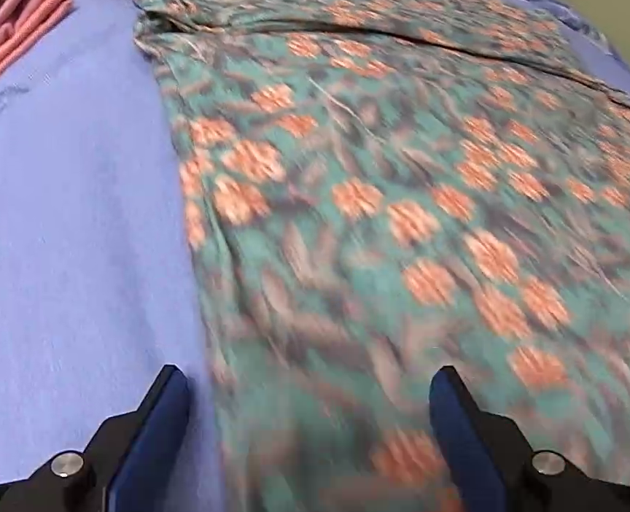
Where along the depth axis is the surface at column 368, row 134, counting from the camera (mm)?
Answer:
It's roughly 187 millimetres from the lens.
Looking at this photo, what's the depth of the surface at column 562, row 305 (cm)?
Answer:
I'd say 14.1 centimetres.
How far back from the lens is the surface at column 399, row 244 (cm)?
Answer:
The depth is 15.1 centimetres.
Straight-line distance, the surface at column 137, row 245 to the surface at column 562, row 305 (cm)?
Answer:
About 14.8 centimetres apart.
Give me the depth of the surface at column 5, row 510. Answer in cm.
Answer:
5.8 centimetres.
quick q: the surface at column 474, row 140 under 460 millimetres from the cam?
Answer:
Yes.
